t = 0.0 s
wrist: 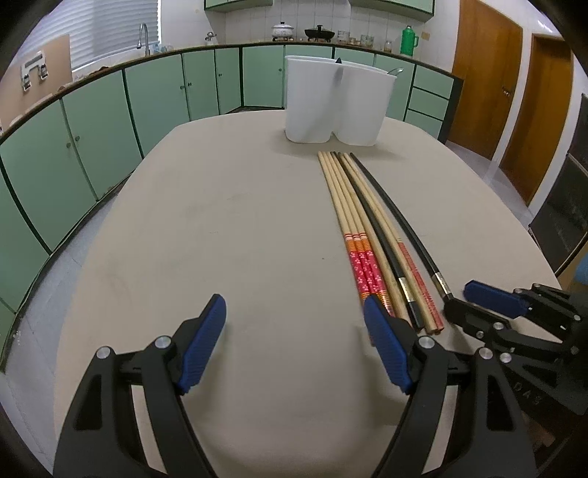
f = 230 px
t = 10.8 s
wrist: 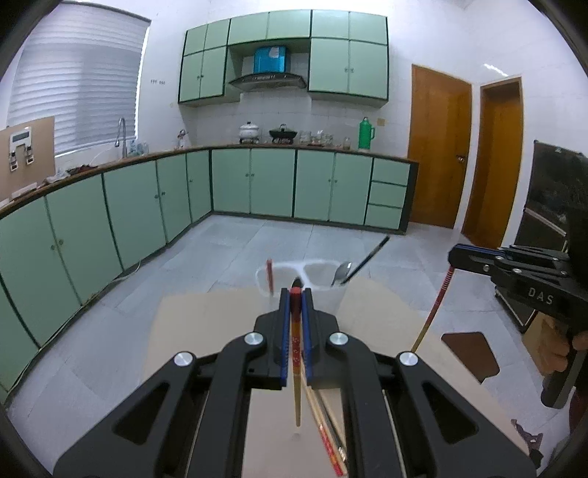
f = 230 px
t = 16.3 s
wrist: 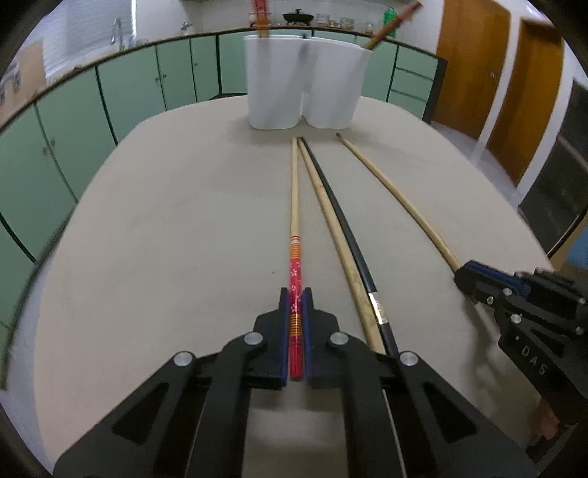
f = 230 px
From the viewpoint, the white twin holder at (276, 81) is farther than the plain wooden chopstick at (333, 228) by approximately 4.8 cm.
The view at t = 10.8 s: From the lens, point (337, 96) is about 192.8 cm away.
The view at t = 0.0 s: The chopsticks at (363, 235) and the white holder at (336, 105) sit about 19.3 cm from each other.
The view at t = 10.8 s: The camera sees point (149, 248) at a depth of 147.0 cm.
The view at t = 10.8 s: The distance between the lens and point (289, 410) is 26.0 cm.
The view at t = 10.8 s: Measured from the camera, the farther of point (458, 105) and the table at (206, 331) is point (458, 105).
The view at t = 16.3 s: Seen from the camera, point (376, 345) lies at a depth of 10.4 cm.
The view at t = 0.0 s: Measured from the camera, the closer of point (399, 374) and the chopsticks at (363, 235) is point (399, 374).
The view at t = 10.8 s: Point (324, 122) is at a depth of 236.9 cm.
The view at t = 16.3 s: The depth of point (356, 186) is 19.4 cm.
